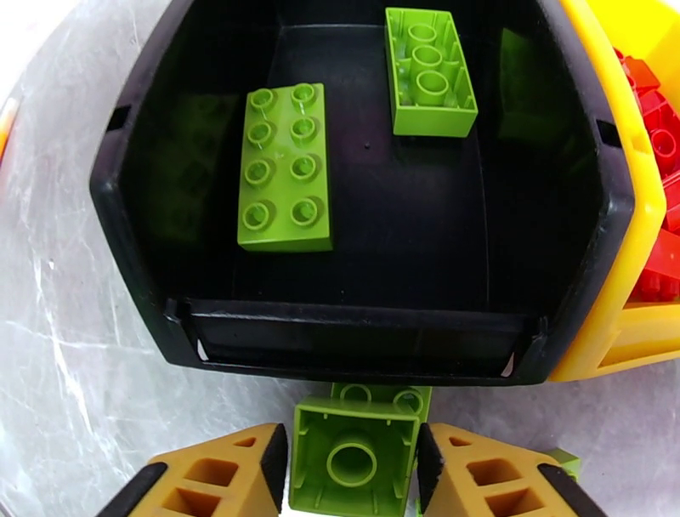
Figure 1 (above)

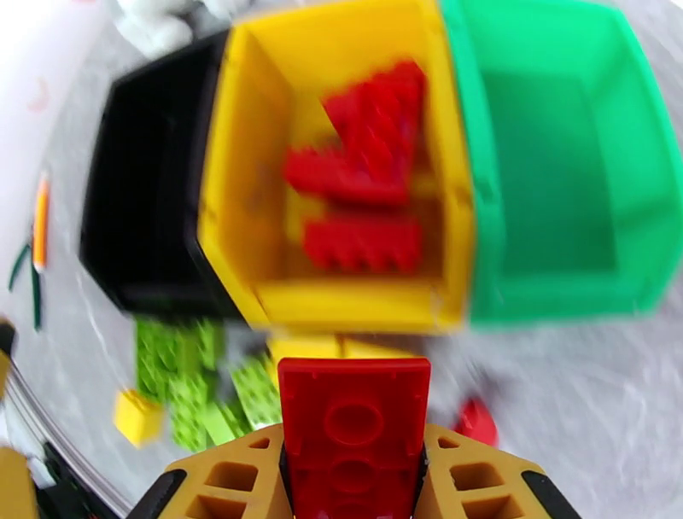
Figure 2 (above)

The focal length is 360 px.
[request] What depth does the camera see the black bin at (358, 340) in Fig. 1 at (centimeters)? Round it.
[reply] 9 cm
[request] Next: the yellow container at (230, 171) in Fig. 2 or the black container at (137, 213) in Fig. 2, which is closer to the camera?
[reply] the yellow container
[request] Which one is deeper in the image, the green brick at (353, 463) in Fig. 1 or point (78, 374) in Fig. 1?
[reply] point (78, 374) in Fig. 1
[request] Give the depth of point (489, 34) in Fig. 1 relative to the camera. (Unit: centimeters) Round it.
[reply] 12 cm
